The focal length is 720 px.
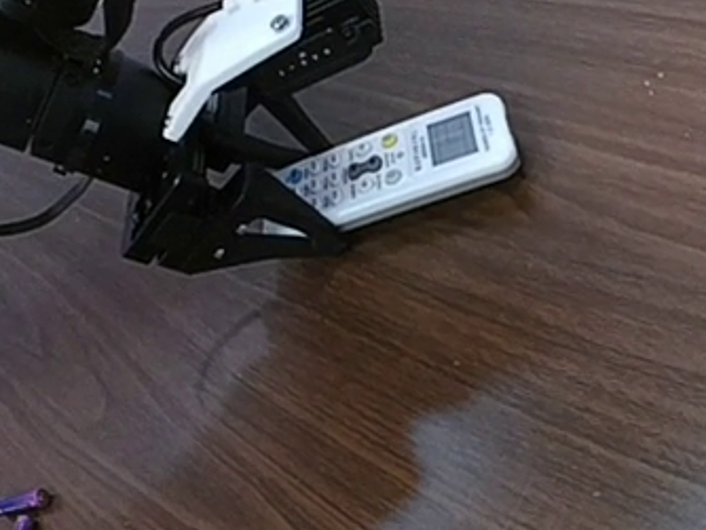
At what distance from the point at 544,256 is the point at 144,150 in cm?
17.8

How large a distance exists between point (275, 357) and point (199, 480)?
0.070m

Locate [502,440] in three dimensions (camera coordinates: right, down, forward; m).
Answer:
(0.058, 0.069, 0.270)

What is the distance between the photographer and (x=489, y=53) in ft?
1.301

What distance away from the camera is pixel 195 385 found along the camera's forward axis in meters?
0.360

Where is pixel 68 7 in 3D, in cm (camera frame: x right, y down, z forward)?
(-10.9, -9.6, 24.5)

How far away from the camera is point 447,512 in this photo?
0.264m

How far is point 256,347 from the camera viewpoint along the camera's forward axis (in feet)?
1.166

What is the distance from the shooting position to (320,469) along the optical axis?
0.301 m

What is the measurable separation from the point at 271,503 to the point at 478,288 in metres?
0.132

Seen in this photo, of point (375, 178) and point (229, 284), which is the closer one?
point (375, 178)

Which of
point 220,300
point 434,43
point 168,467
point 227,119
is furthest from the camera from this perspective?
point 434,43

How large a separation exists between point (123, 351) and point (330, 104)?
0.633 ft

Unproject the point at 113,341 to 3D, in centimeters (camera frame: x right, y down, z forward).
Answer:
(-14.3, 4.5, 41.1)

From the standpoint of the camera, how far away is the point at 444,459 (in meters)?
0.277

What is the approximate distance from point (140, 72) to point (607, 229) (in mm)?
212

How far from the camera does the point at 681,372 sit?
0.819 feet

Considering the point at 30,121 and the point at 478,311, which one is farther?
the point at 478,311

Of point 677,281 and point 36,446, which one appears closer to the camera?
point 677,281

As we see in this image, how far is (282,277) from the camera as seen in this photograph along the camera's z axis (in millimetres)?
373

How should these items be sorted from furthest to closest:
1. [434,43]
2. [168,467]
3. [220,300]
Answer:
1. [434,43]
2. [220,300]
3. [168,467]

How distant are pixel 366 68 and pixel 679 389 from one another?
28.2 centimetres

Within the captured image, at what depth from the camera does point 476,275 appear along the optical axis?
0.317m
